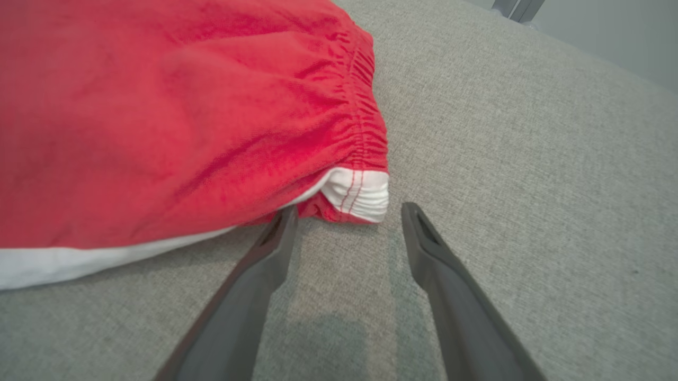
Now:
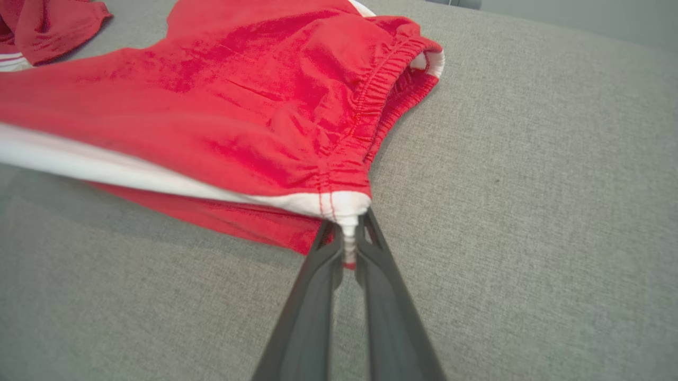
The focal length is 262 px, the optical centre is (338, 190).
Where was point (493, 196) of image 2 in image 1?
[629, 291]
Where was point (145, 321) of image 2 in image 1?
out of view
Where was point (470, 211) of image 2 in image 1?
[604, 311]
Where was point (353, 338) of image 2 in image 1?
out of view
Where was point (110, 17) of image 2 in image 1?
out of view
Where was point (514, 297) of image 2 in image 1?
out of view
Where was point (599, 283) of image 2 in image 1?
out of view
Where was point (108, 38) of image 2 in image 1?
out of view
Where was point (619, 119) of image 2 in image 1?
out of view
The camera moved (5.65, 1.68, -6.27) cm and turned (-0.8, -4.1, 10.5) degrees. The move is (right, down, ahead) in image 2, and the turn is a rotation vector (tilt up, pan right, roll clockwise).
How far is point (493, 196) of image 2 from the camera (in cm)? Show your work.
Match in image 1: (629, 291)
Lens distortion: too large to triangulate
Estimated depth ≈ 17.4 cm
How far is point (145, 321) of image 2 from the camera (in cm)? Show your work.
Match in image 1: out of view, so can't triangulate
Estimated depth ≈ 16.8 cm
